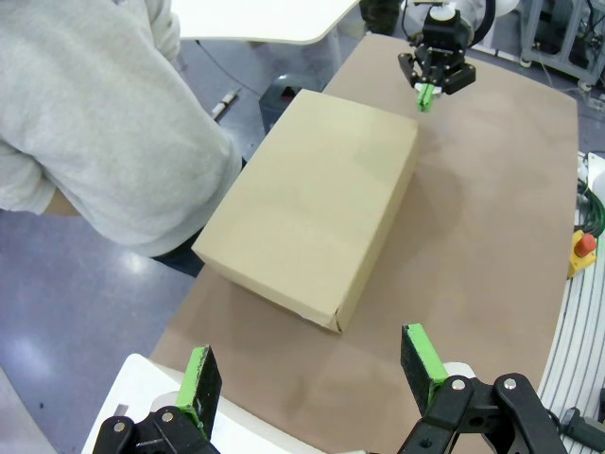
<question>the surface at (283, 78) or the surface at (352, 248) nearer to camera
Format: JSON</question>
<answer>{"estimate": "surface at (352, 248)"}</answer>
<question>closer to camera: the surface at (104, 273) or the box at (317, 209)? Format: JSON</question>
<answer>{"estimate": "box at (317, 209)"}</answer>
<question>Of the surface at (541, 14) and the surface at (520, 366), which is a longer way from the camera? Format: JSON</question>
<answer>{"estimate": "surface at (541, 14)"}</answer>
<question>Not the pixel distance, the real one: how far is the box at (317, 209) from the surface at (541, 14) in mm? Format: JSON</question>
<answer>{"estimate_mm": 2517}</answer>
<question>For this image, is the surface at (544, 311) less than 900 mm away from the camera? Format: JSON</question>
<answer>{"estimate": true}</answer>
